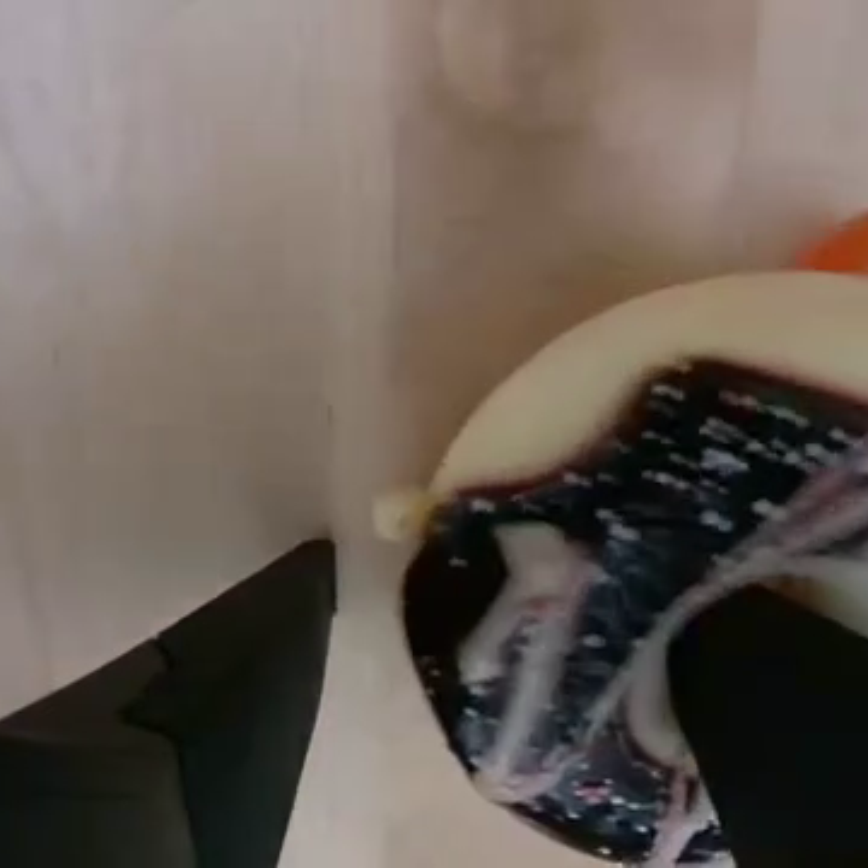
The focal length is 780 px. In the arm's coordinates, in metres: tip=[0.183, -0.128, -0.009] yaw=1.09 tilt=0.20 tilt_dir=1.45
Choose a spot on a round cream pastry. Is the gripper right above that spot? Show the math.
Round cream pastry: at (772, 483)
Where the gripper would land: (489, 578)
Gap right in the picture ≈ 0.024 m
Gap up in the picture ≈ 0.021 m
Picture right, in the arm's axes = (cos(yaw), sin(yaw)) = (cos(1.09), sin(1.09)) = (0.462, 0.887)
Picture up, in the arm's axes = (-sin(yaw), cos(yaw)) = (-0.887, 0.462)
Move = gap right × picture right + gap up × picture up = 0.024 × (0.462, 0.887) + 0.021 × (-0.887, 0.462) = (-0.008, 0.031) m
New position = tip + move = (0.183, -0.128) + (-0.008, 0.031) = (0.175, -0.097) m
Distance to move = √((-0.008)² + 0.031²) = 0.032 m
Lined up (within 0.02 m)? 0.032 ≥ 0.02, so no
